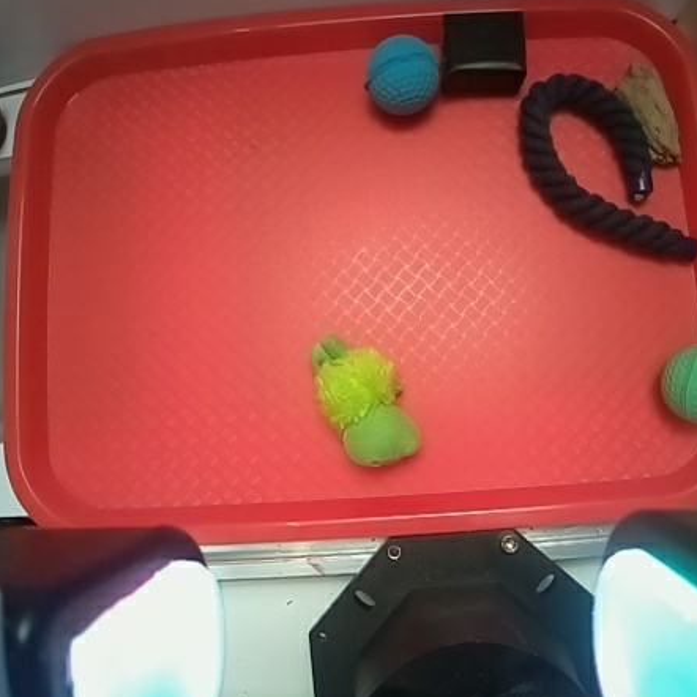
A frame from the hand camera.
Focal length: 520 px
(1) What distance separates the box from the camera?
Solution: Around 29.4 cm
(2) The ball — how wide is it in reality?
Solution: Around 4.1 cm
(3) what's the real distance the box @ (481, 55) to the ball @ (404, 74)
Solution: Around 4.9 cm
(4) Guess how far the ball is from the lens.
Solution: Around 28.6 cm
